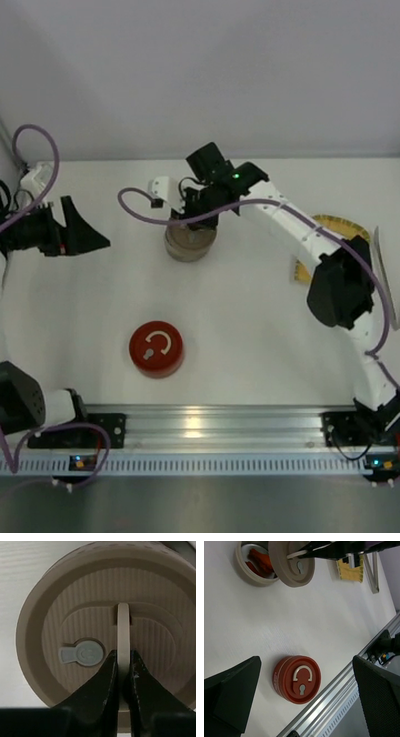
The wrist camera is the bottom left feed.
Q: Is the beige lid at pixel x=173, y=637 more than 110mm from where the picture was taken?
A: Yes.
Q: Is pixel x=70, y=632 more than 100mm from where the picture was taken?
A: Yes.
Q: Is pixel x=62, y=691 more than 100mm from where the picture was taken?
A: Yes.
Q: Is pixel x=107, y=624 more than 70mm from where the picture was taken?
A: Yes.
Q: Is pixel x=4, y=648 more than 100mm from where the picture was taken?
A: Yes.
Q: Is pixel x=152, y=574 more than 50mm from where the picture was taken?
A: Yes.
